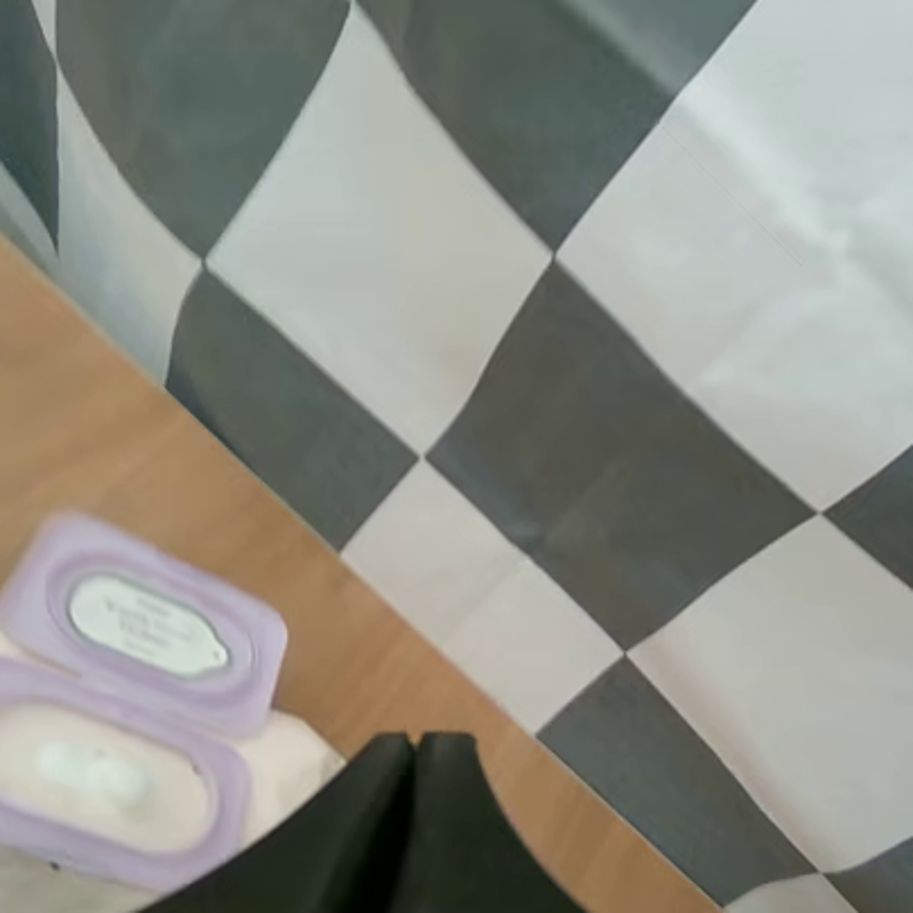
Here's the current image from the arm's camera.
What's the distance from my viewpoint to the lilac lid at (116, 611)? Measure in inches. 13.9
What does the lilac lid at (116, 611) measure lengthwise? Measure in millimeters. 110
